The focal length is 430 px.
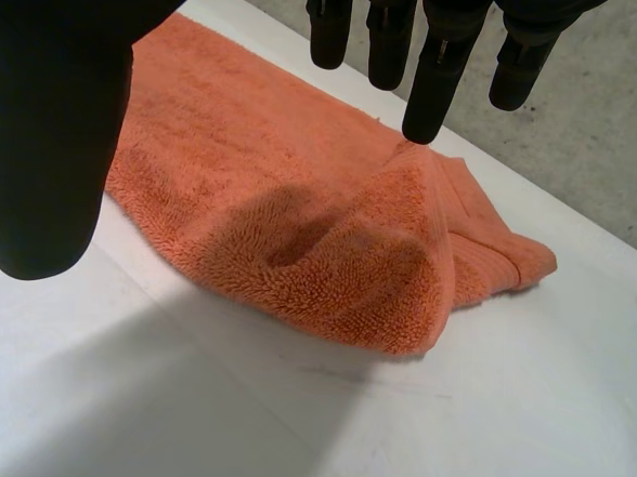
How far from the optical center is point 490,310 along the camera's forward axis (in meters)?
0.274

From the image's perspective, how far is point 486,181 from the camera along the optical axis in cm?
52.4

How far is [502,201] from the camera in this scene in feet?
1.621

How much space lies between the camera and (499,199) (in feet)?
1.630

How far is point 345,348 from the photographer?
204 millimetres

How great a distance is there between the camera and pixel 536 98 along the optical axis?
1.834 feet

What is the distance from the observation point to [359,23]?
0.626 m

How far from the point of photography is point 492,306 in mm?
278
